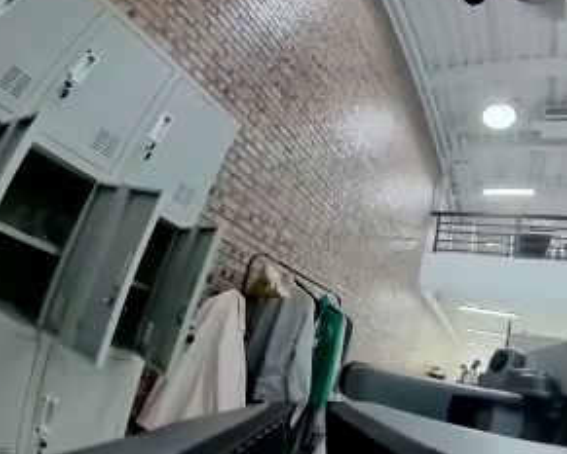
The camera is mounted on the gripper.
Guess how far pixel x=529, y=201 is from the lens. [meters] approx. 5.16 m
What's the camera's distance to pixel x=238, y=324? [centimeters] approx. 138 cm
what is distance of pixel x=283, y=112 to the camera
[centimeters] approx. 217 cm
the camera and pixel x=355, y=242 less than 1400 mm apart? no
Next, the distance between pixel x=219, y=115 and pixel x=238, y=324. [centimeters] approx. 94 cm
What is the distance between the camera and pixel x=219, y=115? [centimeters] approx. 113 cm
